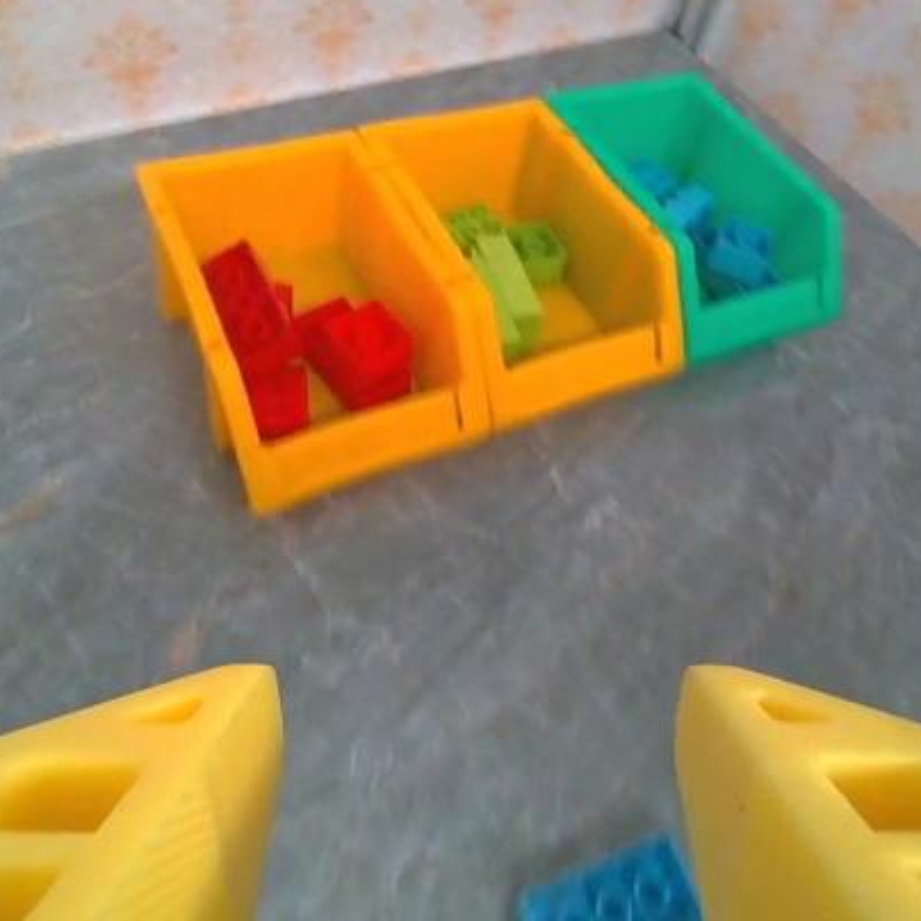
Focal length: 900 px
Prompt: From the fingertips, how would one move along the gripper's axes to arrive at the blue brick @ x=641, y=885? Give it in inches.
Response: 2.4 in right, 9.4 in down, 5.7 in forward

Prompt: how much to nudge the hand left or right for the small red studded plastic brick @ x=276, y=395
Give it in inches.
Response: 3.8 in left

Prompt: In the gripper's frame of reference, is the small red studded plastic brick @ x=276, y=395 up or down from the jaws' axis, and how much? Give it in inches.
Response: 5.0 in down

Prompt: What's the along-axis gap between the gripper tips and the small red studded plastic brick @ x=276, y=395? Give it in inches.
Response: 12.5 in

